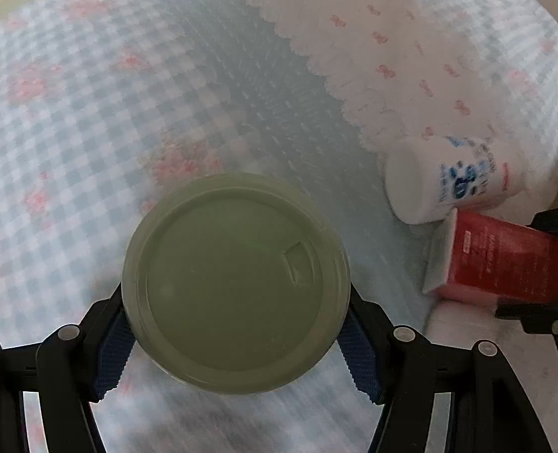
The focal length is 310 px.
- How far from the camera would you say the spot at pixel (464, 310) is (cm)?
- 15.0 cm
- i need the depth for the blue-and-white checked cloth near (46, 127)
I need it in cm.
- 14.9 cm
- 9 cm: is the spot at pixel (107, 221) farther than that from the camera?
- Yes
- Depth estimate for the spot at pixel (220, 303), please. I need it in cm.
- 8.5 cm
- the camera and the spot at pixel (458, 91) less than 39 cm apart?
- Yes
